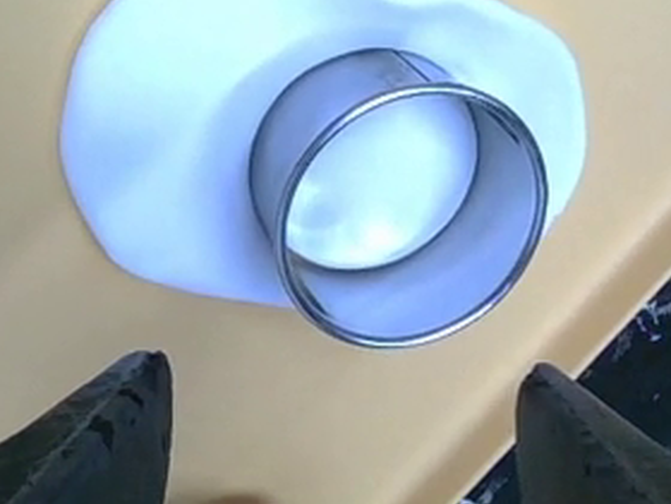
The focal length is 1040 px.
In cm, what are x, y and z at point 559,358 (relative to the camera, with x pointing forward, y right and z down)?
(28.5, 6.2, 2.9)

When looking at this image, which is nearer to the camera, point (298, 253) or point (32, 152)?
point (32, 152)

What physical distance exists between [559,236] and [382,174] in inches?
2.31

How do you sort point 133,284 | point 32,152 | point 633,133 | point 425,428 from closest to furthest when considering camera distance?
point 32,152 < point 133,284 < point 633,133 < point 425,428

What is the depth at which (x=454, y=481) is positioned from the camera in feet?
0.957

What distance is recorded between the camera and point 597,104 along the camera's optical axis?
0.257 metres

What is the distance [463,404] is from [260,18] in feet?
0.415

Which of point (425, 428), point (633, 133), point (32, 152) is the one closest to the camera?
point (32, 152)

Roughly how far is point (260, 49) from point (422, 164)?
4.8 centimetres

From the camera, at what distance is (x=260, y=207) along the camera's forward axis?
23.0 cm

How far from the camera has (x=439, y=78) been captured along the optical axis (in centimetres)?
21.7

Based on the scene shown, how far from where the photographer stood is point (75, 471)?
100 mm

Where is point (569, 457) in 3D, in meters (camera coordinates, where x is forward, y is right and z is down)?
(0.111, 0.025, 0.022)

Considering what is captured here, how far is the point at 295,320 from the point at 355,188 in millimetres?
40

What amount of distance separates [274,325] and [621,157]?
0.099 m

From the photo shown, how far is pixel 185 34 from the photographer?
0.216m

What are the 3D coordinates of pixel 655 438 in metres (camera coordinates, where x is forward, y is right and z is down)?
(0.323, 0.100, 0.058)

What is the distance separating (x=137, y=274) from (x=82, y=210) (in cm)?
2.0

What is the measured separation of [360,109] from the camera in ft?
0.675

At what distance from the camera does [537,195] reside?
8.85 inches

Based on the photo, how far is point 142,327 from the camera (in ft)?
0.811

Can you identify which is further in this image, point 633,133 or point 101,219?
point 633,133

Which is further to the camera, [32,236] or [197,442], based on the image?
[197,442]
